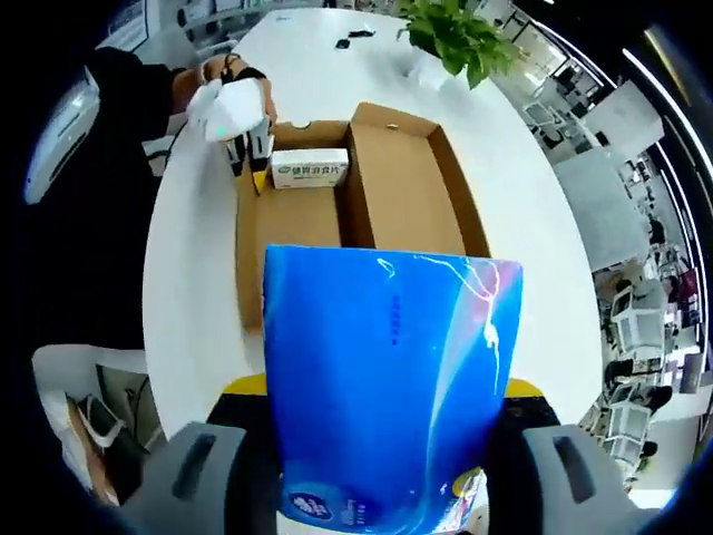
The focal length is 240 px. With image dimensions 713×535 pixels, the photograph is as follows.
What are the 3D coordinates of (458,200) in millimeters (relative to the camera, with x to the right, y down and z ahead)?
(133, -113, 338)

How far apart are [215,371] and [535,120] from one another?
2.995 metres

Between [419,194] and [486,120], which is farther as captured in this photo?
[486,120]

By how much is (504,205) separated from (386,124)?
33.7 cm

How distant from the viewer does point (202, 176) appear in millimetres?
318

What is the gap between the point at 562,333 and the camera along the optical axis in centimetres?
44.4

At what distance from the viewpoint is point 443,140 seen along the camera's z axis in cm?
34.6

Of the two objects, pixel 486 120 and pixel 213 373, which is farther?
pixel 486 120

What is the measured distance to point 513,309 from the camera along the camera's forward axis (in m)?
0.066

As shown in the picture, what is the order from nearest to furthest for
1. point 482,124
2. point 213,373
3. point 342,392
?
1. point 342,392
2. point 213,373
3. point 482,124

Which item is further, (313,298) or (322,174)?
(322,174)

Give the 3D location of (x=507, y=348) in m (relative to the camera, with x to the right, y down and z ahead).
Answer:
(0.044, 0.025, 0.065)

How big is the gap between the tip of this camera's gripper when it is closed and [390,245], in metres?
0.174

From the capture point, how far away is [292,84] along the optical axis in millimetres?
427

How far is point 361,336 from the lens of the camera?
2.49 inches

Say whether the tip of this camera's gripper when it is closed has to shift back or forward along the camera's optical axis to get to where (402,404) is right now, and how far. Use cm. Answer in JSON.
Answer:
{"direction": "back", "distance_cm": 6.6}

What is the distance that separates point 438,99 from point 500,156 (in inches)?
9.96

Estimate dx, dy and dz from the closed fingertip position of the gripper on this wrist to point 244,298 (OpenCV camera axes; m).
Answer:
(-0.148, -0.028, 0.095)

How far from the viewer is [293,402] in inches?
2.39

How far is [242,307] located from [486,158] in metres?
0.625

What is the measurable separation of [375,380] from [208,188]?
423 mm

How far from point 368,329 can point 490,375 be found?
1.70 inches

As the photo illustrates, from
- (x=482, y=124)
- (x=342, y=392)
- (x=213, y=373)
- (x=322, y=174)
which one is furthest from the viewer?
(x=482, y=124)

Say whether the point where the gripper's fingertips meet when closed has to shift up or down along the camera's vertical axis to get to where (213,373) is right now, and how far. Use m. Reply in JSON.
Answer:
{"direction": "down", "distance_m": 0.089}

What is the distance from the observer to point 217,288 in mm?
289

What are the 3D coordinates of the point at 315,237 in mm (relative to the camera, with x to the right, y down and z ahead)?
(-86, -52, 343)

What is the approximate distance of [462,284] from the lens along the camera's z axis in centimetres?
6.5
